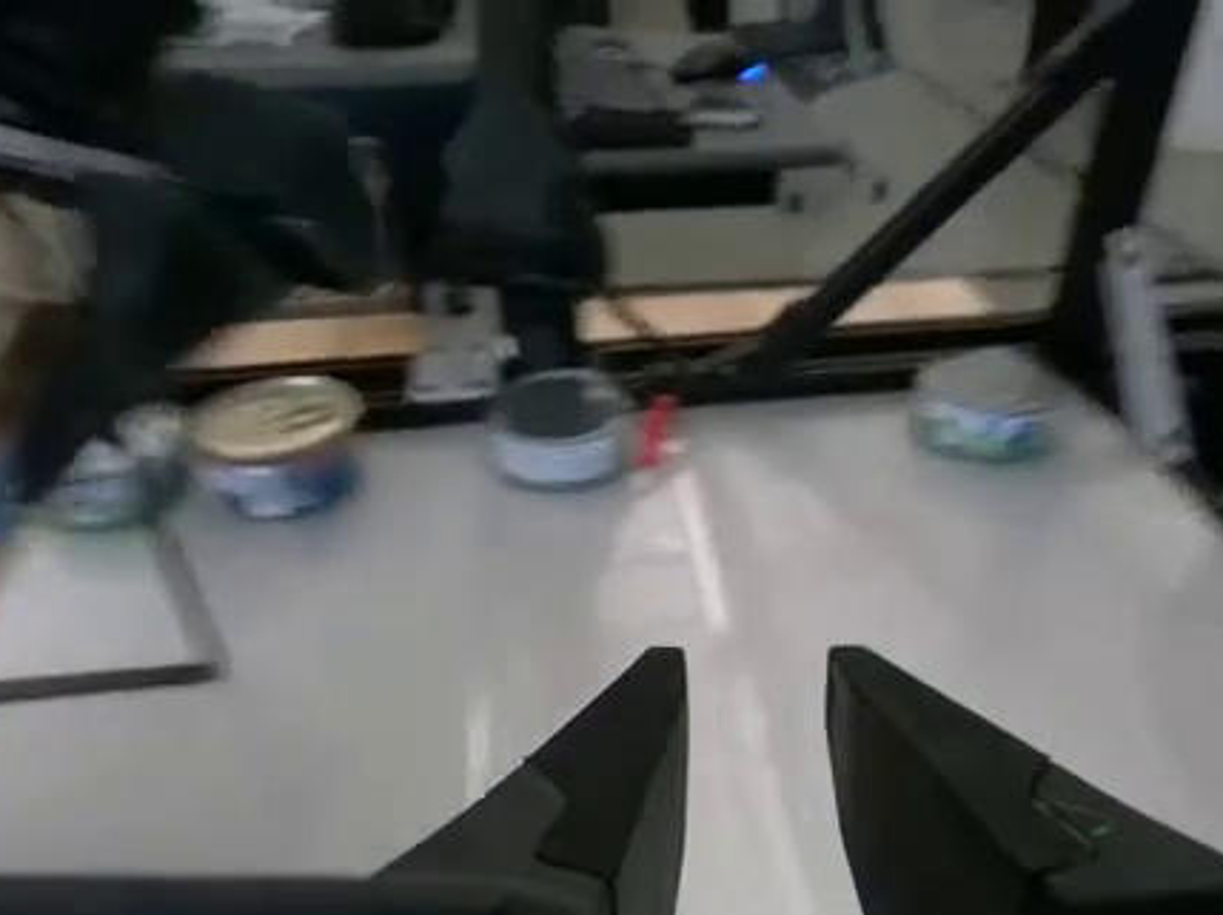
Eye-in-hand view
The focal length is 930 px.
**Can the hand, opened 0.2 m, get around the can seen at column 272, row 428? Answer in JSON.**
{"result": true}

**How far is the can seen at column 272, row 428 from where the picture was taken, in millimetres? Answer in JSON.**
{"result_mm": 509}

